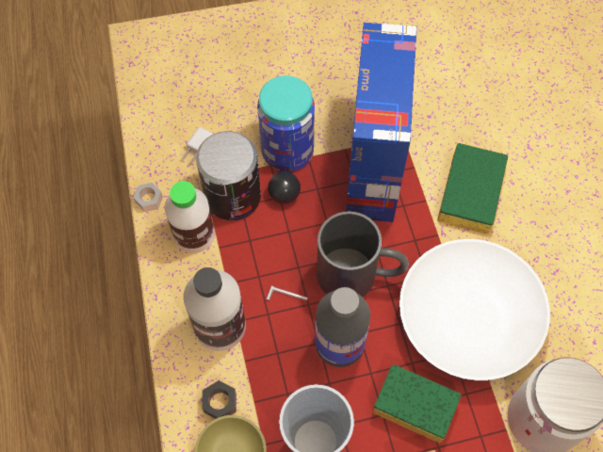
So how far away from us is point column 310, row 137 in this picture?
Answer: 1.100 m
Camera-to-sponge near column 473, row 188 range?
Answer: 1.103 m
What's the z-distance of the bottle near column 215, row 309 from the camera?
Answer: 0.940 m
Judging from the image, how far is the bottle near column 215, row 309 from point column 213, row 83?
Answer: 0.403 m
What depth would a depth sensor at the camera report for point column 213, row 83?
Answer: 1.214 m
